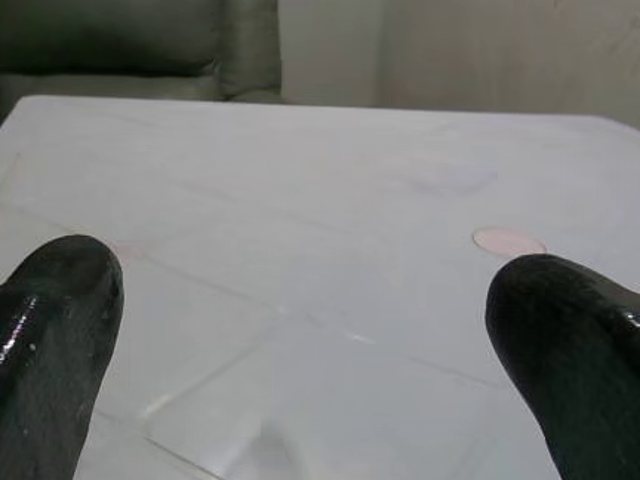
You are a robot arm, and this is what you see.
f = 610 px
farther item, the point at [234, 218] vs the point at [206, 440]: point at [234, 218]
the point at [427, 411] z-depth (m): 0.274
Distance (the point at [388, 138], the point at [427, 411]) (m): 0.554
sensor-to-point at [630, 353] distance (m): 0.073
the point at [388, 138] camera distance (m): 0.787
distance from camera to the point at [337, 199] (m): 0.490
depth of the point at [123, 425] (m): 0.243
